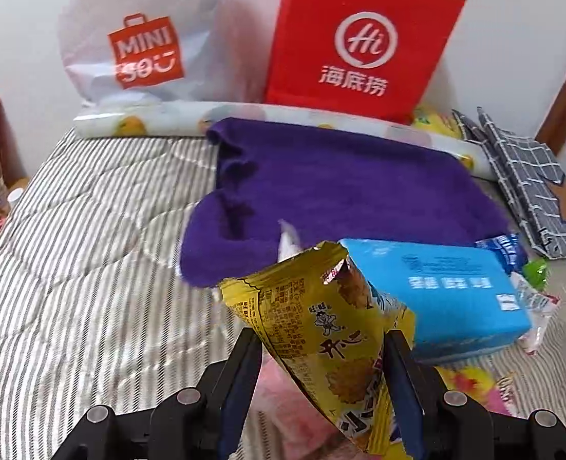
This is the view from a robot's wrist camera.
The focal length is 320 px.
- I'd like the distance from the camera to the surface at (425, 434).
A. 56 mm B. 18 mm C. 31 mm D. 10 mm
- A
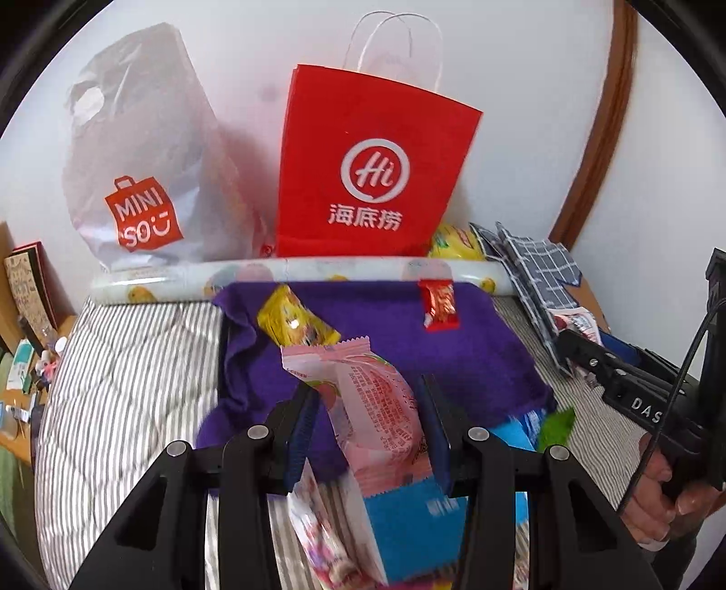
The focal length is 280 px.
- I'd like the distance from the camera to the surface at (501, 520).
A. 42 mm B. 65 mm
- A
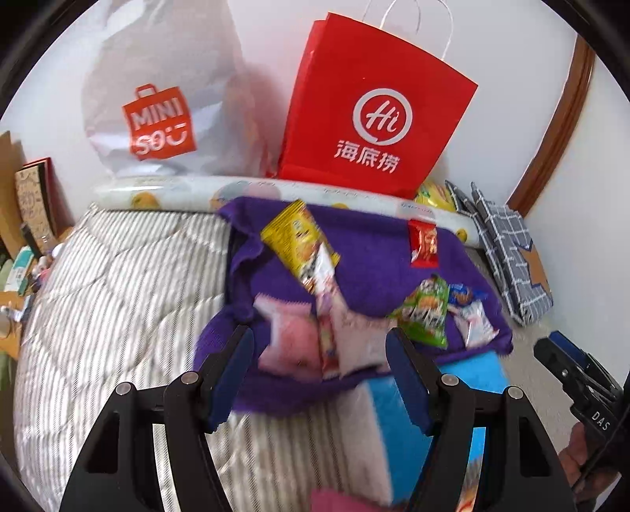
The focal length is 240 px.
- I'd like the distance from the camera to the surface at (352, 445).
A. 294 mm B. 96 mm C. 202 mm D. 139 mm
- D
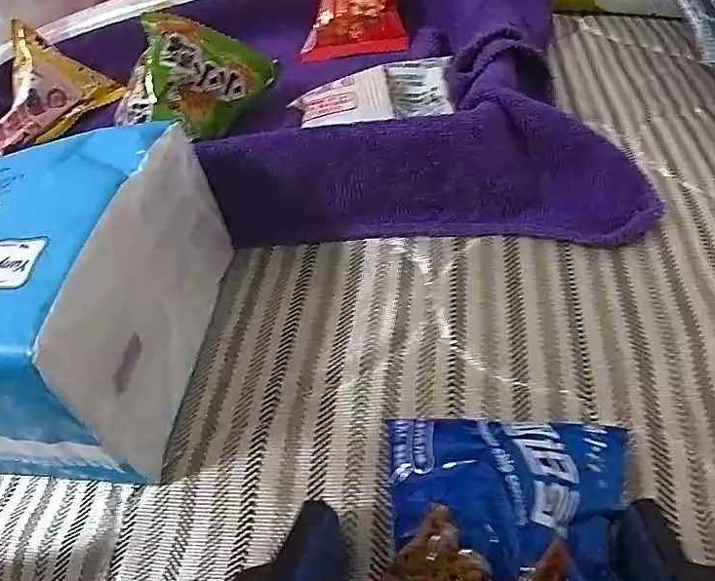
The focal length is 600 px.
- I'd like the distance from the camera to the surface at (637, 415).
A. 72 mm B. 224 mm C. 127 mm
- C
